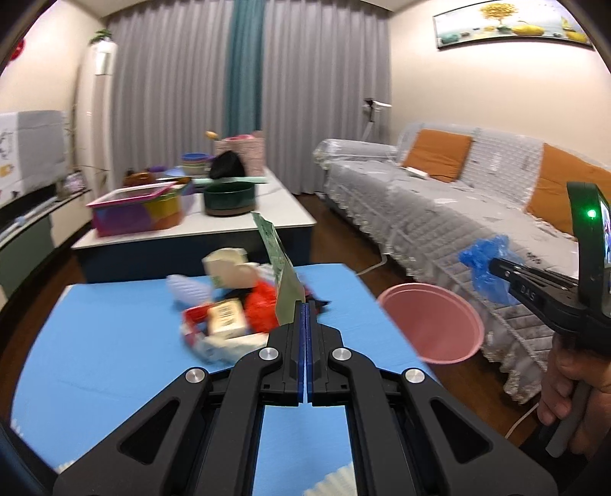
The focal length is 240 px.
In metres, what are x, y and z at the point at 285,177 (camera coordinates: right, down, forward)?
(-0.203, -0.730, 2.312)

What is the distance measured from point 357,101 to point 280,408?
8.629 feet

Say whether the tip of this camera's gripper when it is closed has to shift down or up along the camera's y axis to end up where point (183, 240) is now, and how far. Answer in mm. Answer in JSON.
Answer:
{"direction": "up", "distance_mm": 52}

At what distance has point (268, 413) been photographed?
22.7 centimetres

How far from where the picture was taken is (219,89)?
1719 mm

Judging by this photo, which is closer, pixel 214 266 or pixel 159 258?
pixel 214 266

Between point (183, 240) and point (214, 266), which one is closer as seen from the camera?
point (214, 266)

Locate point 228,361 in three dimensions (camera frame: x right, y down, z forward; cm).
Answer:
(-10.5, 15.4, 28.4)

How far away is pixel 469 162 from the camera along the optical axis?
3.896 feet

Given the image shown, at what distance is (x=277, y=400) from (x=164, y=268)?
1.585 feet

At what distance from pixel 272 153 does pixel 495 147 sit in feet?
6.30

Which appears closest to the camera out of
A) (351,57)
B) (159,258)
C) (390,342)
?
(390,342)

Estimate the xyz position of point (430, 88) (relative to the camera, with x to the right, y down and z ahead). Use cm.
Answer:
(108.4, -139.4, 146.9)

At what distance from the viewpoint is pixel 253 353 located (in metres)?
0.08

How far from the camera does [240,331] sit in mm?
325

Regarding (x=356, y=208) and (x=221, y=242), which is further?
(x=356, y=208)

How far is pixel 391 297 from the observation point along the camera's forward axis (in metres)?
0.52

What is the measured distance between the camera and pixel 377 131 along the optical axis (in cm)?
219.8

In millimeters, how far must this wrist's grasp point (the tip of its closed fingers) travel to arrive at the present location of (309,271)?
389

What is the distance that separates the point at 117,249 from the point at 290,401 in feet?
1.73

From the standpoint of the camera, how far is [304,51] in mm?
1730

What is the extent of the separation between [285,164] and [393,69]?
5.444 ft

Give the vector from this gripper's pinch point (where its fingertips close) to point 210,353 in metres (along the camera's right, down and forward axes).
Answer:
(-0.127, 0.105, 0.144)

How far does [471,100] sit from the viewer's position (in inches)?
43.56

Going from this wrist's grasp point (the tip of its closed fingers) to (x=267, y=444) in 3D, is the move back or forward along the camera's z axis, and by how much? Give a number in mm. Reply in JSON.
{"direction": "forward", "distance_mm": 58}

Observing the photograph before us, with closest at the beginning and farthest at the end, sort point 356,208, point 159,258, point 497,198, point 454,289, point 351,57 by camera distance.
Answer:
point 159,258 → point 454,289 → point 497,198 → point 356,208 → point 351,57

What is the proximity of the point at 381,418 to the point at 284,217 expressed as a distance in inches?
19.53
